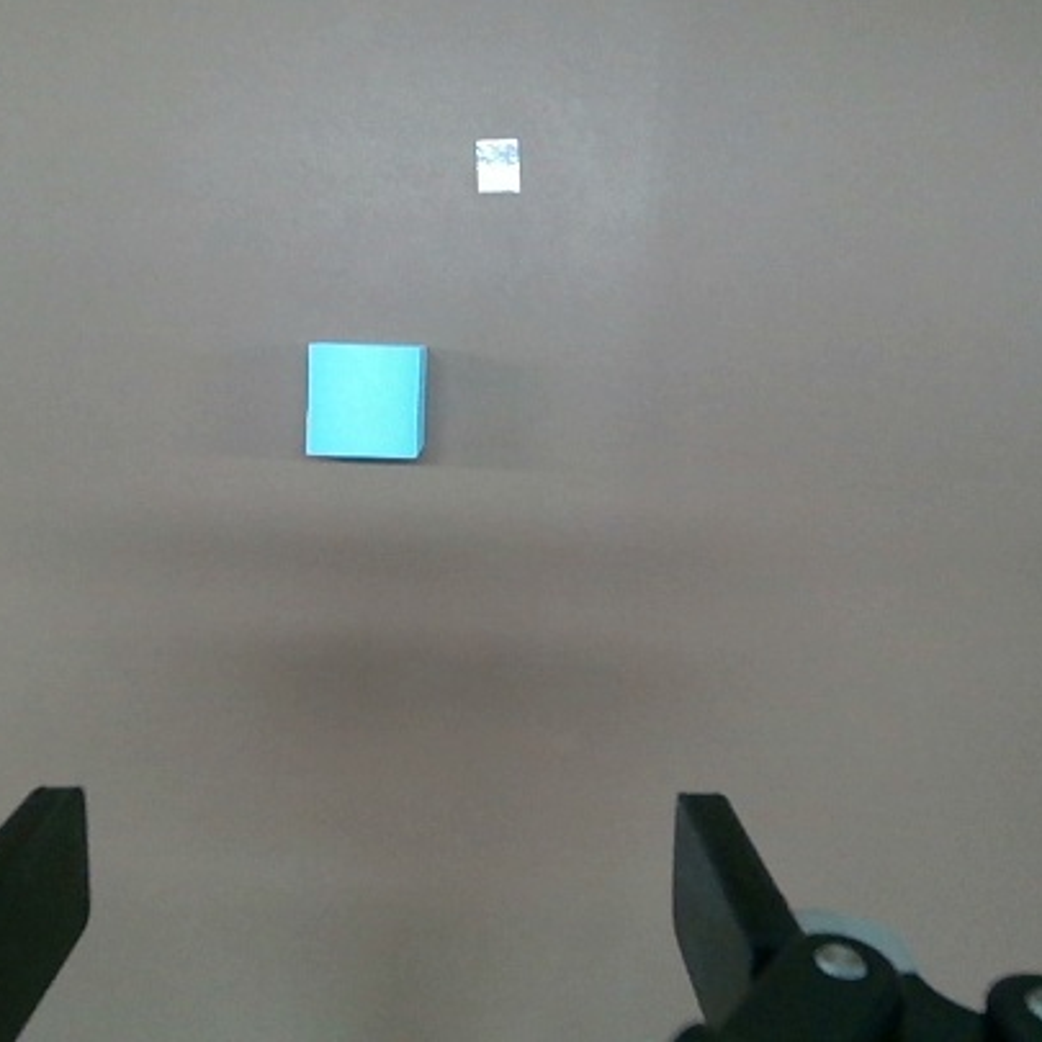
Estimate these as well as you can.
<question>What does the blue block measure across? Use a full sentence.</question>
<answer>A gripper closing on the blue block needs an opening of about 2.5 in.</answer>
